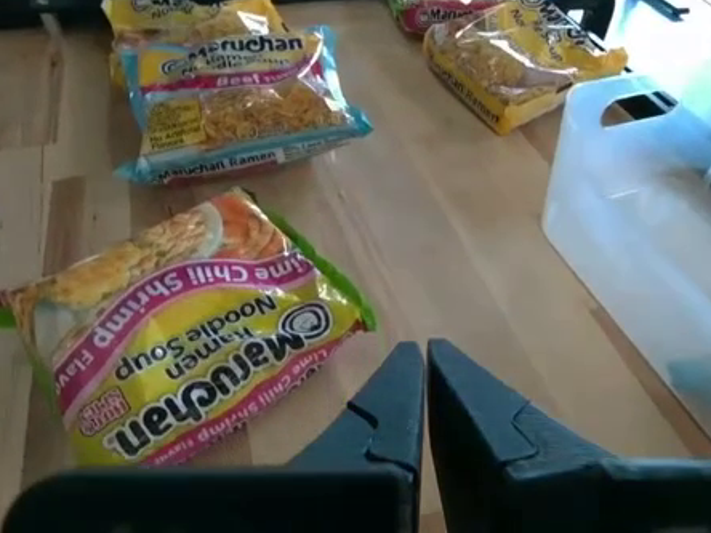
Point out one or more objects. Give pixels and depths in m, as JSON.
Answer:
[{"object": "lime chili shrimp packet", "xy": [184, 343], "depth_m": 0.214}]

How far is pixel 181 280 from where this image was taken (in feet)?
0.748

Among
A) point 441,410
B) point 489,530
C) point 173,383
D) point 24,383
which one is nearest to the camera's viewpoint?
point 489,530

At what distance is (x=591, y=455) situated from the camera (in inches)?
2.34

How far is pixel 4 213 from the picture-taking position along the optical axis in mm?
305

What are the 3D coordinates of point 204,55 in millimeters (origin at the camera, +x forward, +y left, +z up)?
(347, 99, 139)

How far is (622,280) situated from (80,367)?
240mm

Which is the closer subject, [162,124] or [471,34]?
[162,124]

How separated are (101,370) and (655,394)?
0.240 meters

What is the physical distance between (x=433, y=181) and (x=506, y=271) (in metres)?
0.082

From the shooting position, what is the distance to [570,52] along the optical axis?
37.1 centimetres

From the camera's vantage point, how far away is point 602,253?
0.254 metres

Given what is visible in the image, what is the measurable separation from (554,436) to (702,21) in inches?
124.78

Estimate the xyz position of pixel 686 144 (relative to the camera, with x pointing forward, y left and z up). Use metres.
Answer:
(0.320, -0.210, 0.077)

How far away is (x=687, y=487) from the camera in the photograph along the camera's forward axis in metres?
0.034

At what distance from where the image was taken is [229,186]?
1.067 ft

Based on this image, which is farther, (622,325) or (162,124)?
(162,124)

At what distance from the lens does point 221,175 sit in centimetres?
32.7
